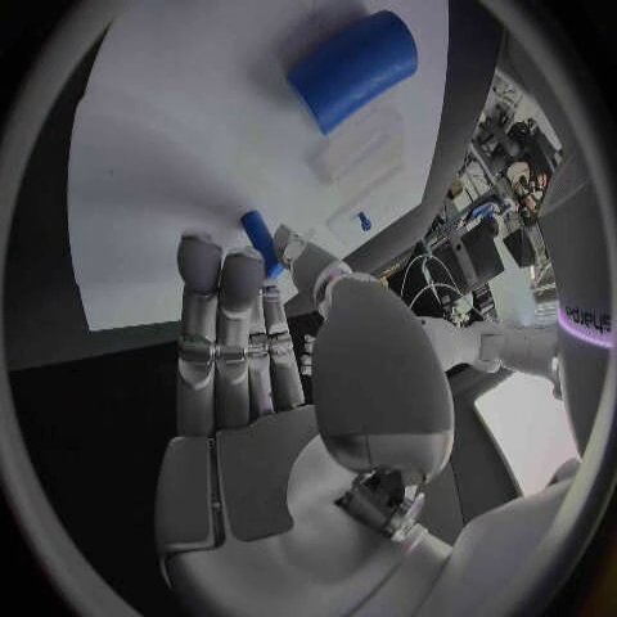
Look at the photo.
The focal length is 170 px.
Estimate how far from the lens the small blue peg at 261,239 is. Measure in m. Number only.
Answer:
0.117
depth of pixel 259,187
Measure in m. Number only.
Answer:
0.113
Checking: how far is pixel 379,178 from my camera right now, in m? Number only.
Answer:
0.160
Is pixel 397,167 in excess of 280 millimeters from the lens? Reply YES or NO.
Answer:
NO
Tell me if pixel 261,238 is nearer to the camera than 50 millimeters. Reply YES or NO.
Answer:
NO
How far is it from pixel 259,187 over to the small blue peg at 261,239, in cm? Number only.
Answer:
3.3
